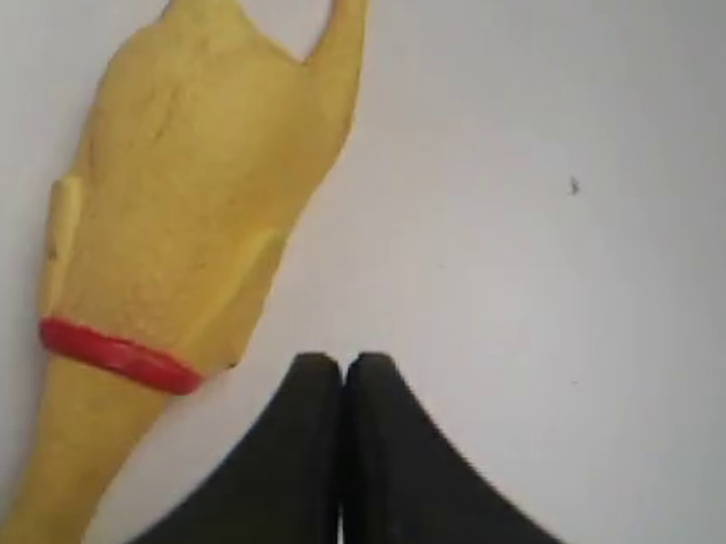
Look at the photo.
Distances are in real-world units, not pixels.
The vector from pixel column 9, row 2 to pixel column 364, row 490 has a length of 13 inches.
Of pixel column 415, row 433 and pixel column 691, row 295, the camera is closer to pixel column 415, row 433.
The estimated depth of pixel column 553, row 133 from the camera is 14 inches.
